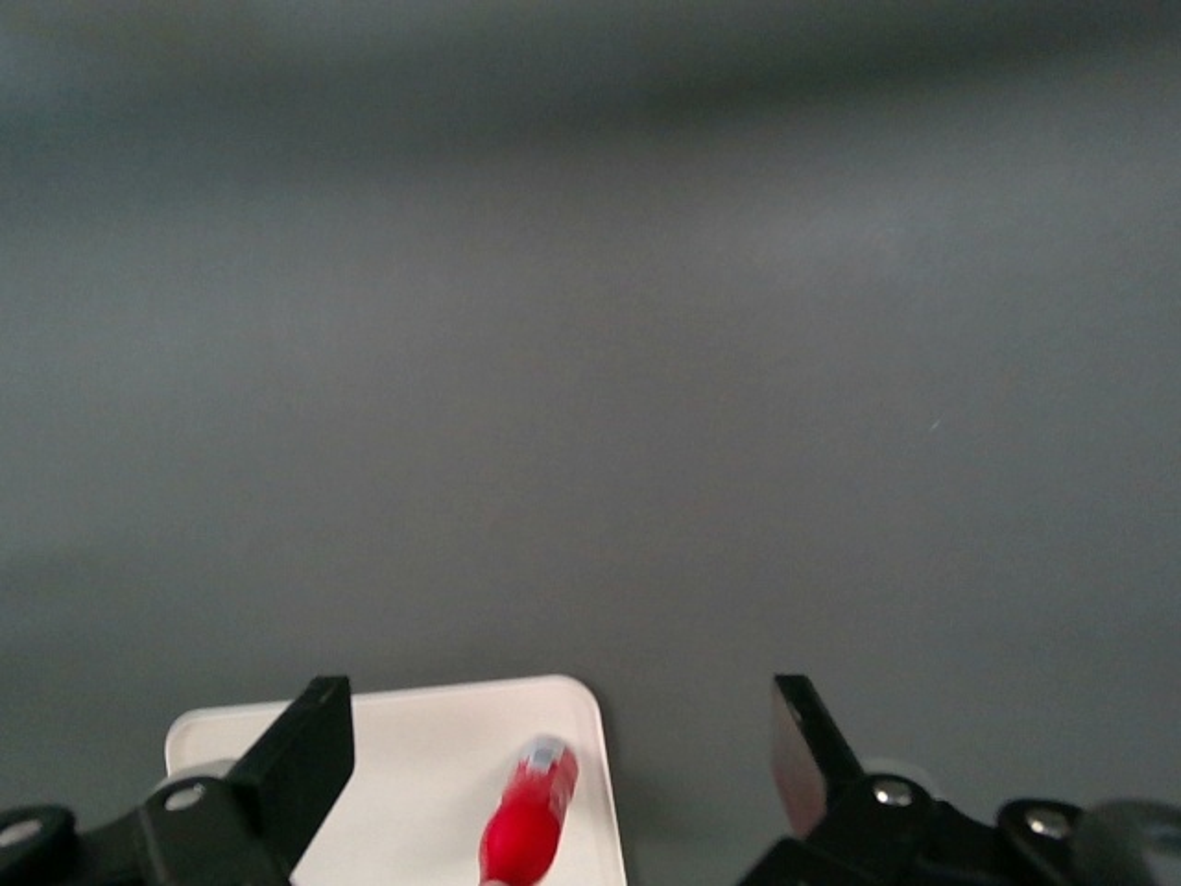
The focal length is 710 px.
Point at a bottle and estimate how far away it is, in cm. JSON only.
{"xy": [526, 824], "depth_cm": 47.8}
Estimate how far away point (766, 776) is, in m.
0.56
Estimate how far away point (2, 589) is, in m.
0.62
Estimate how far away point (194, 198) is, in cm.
58.0
